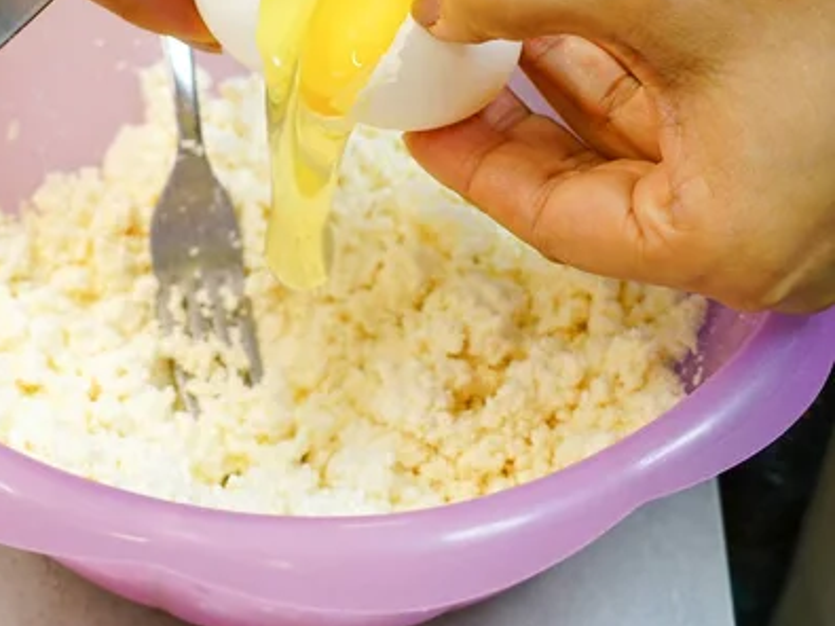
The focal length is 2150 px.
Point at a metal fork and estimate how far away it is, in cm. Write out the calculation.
Pixel: (199, 242)
Endpoints: (174, 39), (195, 407)
Span in pixels = sqrt((195 - 174)^2 + (407 - 39)^2) = 369 px
Physical span ≈ 10.0 cm
Depth = focal length * physical span / span in pixels = 2150 * 10.0 / 369 = 58.3 cm
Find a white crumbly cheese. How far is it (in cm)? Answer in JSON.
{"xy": [337, 356], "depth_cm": 55.9}
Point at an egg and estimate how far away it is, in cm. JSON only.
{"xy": [337, 51], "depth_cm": 49.5}
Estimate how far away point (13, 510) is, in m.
0.45
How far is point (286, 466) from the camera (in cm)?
53.7
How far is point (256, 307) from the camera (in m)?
0.57
